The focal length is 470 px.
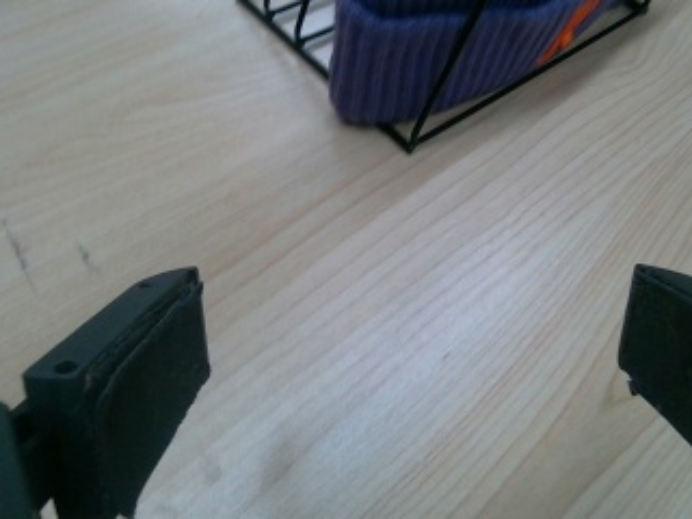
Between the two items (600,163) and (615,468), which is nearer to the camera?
(615,468)

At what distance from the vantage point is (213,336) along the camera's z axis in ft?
0.56

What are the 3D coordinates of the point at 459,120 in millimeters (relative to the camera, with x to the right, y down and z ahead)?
(55, -68, 227)

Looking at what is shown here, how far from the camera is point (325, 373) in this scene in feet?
0.54

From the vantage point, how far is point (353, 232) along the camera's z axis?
195mm

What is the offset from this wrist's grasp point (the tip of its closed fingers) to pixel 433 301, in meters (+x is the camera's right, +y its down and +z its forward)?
(0.020, 0.009, 0.065)

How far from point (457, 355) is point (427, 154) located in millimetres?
97

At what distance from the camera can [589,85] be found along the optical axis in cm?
24.2

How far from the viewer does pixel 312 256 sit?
0.19 m

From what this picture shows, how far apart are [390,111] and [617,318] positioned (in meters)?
0.13

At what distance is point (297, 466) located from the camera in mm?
149

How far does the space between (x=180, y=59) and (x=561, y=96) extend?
20.1 centimetres

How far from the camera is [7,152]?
0.717 ft

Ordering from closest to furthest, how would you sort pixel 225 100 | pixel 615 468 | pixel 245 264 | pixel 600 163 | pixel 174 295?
pixel 174 295
pixel 615 468
pixel 245 264
pixel 600 163
pixel 225 100

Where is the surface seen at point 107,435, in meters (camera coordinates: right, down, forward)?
(-0.032, 0.024, 0.063)

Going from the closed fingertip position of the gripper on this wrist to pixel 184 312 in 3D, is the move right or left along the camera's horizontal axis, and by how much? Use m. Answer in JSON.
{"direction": "left", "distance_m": 0.043}

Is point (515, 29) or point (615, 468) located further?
point (515, 29)

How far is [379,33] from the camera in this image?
0.18m

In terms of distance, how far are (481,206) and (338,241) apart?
0.210 feet

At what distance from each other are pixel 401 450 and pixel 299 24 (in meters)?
0.22

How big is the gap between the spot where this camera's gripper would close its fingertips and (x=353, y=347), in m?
0.06

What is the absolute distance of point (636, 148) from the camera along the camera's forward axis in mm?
219

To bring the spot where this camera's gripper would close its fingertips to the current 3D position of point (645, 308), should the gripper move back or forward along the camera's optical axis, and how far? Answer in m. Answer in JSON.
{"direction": "back", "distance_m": 0.026}

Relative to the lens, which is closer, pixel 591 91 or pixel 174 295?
pixel 174 295

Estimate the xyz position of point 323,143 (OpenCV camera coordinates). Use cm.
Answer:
(-1.0, -5.4, 22.0)

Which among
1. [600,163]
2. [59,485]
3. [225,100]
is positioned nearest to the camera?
[59,485]

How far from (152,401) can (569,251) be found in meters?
0.17
